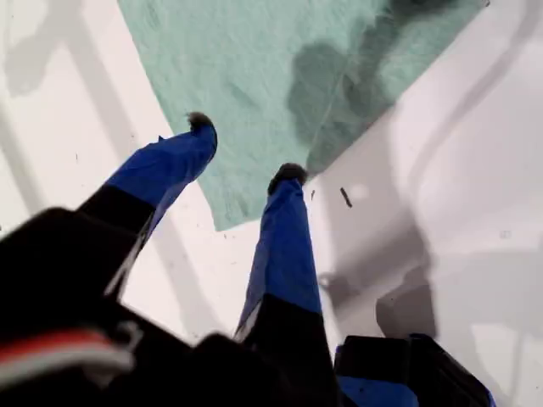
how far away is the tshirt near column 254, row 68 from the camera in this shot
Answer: Approximately 29.6 centimetres.
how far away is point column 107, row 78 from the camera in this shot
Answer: Approximately 34.9 centimetres.
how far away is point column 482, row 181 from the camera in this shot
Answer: Approximately 26.4 centimetres.
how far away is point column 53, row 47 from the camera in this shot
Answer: Approximately 35.9 centimetres.
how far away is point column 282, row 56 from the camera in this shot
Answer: Approximately 28.6 centimetres.
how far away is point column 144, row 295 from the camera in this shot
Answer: Approximately 41.2 centimetres.
